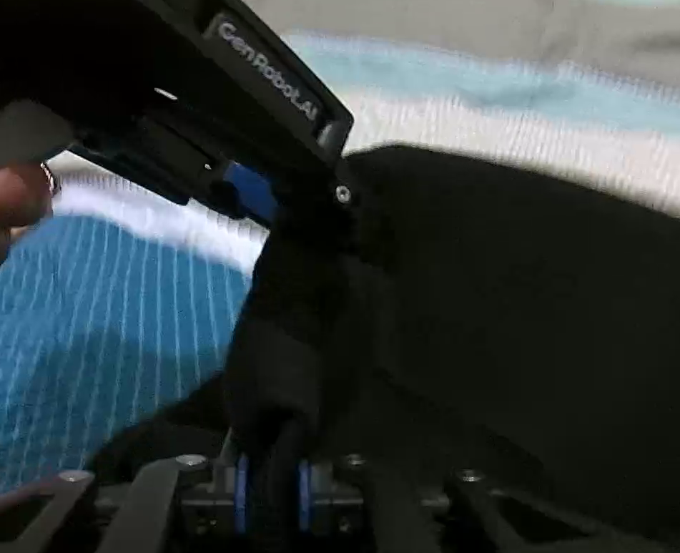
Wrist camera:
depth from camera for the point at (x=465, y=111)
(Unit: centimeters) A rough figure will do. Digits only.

55

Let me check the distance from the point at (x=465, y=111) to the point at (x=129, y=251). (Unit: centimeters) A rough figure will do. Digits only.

38

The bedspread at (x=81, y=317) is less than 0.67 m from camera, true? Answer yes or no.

Yes

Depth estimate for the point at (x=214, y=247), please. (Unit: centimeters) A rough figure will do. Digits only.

38

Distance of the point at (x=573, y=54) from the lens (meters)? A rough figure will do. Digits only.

0.58

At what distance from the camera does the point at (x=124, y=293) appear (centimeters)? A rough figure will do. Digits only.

35

